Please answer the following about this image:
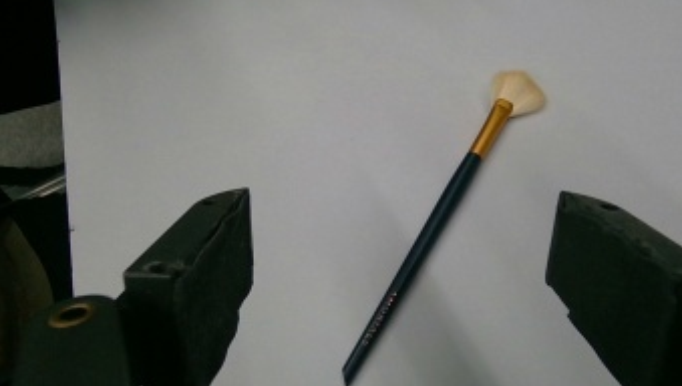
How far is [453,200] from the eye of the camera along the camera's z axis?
7.17 inches

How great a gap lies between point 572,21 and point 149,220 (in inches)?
9.71

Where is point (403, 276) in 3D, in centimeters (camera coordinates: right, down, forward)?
(2.4, 3.2, 17.0)

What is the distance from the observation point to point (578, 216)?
89mm

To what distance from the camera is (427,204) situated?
19.0 cm

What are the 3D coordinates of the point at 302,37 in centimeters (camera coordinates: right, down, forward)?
(-2.4, -10.0, 28.0)

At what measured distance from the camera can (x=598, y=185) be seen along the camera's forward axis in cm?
17.3

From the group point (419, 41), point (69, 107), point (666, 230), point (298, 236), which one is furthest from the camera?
point (69, 107)

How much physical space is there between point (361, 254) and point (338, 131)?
0.072 meters

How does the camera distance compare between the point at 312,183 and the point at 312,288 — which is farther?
the point at 312,183

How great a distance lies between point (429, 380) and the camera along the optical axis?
15.1 cm

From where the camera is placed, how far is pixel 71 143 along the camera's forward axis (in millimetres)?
278

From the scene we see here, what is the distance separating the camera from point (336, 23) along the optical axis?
10.99 inches

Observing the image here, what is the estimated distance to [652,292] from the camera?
0.067m

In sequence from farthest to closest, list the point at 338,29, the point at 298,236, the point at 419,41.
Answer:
the point at 338,29, the point at 419,41, the point at 298,236

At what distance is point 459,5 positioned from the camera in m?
0.259

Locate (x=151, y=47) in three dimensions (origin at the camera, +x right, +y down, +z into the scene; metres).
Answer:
(-0.137, -0.106, 0.318)

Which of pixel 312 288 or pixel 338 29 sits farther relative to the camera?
pixel 338 29

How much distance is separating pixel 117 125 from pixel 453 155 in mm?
208

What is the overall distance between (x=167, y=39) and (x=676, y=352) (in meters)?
0.338

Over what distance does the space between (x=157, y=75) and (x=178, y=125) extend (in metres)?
0.059

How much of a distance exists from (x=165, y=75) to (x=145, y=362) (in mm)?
262

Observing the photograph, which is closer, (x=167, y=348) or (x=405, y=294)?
(x=167, y=348)
